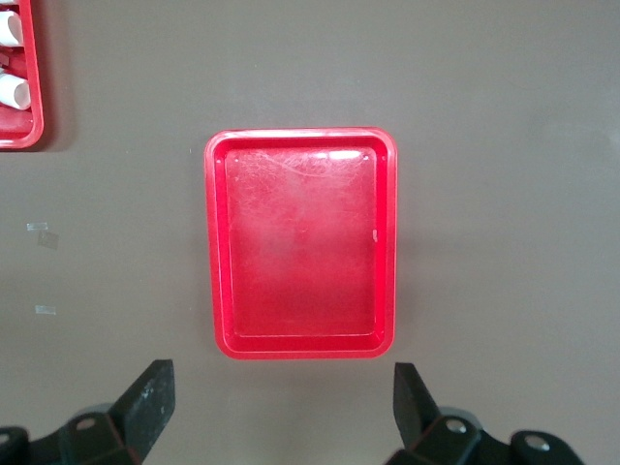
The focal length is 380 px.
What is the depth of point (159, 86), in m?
0.532
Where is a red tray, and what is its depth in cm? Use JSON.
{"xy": [302, 199], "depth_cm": 55.1}
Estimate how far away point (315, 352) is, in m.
0.555
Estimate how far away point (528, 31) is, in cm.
51.4
